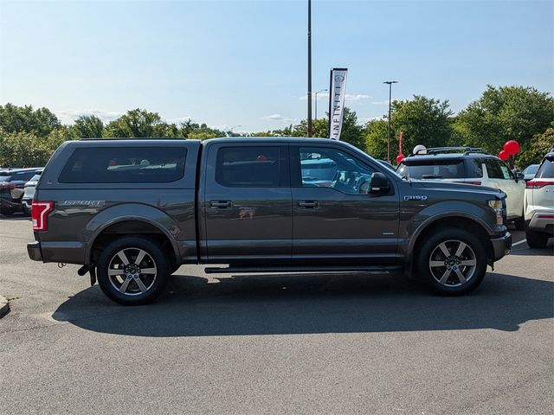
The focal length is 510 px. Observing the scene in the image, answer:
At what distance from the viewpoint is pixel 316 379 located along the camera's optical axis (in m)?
3.89

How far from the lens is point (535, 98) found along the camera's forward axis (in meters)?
51.2

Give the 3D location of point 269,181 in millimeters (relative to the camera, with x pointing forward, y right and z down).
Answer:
(6148, -89, -310)

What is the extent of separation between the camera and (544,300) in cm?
604

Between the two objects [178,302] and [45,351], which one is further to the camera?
[178,302]

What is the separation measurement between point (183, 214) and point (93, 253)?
127 centimetres

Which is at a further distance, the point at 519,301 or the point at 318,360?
the point at 519,301

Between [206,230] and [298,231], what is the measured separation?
1.10 m

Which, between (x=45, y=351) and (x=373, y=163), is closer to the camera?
(x=45, y=351)

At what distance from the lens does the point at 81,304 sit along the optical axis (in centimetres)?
627

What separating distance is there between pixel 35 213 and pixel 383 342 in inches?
165

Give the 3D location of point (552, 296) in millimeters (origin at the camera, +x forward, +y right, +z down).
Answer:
(6188, 3371, 1095)

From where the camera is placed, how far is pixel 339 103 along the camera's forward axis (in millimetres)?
19156

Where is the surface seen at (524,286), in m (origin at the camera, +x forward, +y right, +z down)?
(6.74, 3.29, 1.05)

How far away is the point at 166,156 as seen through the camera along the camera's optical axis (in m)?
6.16

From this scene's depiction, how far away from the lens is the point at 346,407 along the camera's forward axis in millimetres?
3447

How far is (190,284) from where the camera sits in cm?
724

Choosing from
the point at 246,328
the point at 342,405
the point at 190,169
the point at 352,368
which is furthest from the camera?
the point at 190,169

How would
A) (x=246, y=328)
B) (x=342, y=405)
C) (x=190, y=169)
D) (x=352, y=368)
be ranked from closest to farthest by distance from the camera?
(x=342, y=405) < (x=352, y=368) < (x=246, y=328) < (x=190, y=169)

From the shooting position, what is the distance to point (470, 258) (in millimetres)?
6250

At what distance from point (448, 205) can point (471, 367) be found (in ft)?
8.37

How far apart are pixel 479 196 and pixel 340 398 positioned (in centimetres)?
369

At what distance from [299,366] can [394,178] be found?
116 inches
